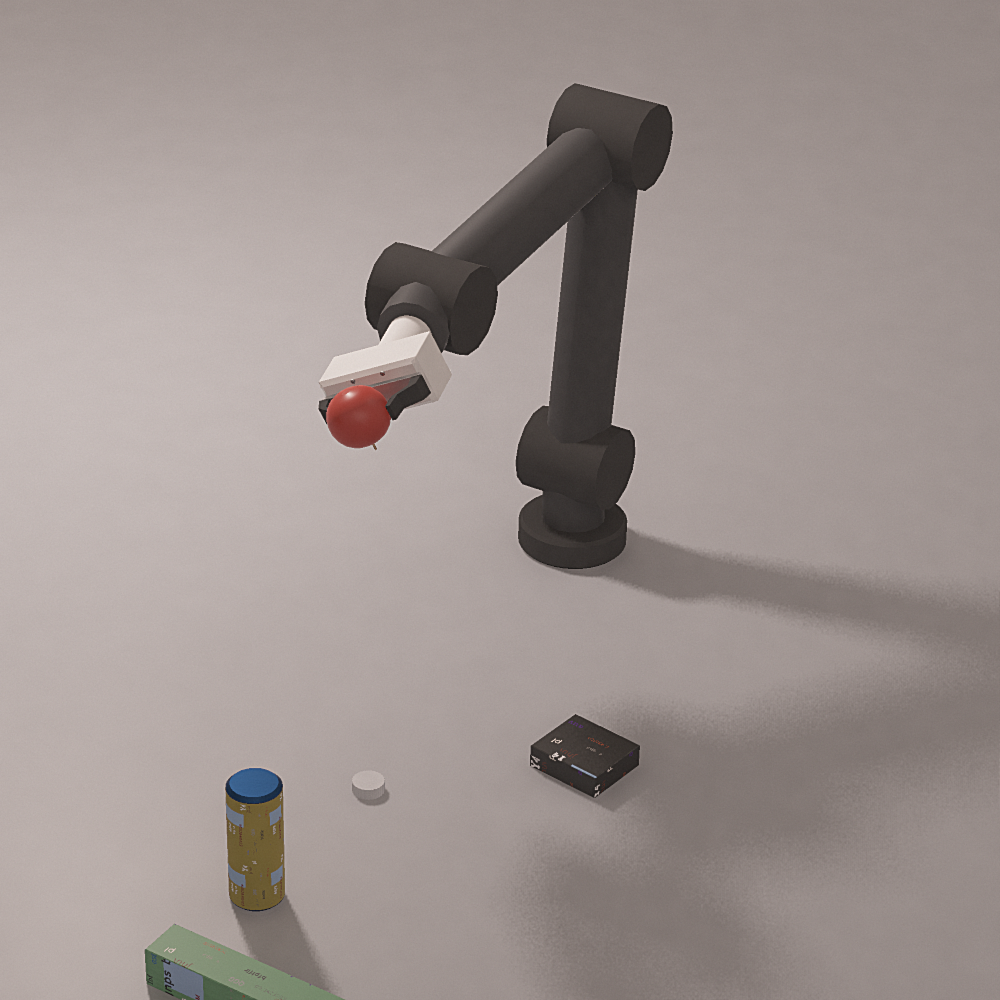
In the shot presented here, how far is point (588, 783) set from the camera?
2729mm

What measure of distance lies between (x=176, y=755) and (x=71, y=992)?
36.6cm

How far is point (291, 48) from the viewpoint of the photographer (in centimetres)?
443.4

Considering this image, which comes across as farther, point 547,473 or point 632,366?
point 632,366

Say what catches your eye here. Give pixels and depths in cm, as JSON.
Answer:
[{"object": "box", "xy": [584, 755], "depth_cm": 275.0}, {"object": "cap", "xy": [368, 785], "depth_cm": 272.2}]

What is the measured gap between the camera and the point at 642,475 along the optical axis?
3284mm

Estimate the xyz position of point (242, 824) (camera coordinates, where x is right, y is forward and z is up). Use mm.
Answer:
(-237, 2514, -298)

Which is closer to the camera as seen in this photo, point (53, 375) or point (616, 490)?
point (616, 490)

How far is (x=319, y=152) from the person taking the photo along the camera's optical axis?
4080 mm

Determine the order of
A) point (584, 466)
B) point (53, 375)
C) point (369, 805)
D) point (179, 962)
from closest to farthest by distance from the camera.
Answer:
point (179, 962), point (369, 805), point (584, 466), point (53, 375)

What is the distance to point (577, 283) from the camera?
9.749 feet

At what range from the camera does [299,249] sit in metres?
3.79

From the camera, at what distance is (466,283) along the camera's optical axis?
9.057 feet

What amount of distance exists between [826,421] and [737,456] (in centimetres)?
15.0

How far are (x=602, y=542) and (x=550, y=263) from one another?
2.569ft

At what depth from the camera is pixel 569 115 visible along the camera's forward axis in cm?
290.5

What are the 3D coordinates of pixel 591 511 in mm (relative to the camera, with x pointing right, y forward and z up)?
(103, 3093, -13)

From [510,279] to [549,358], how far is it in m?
0.23
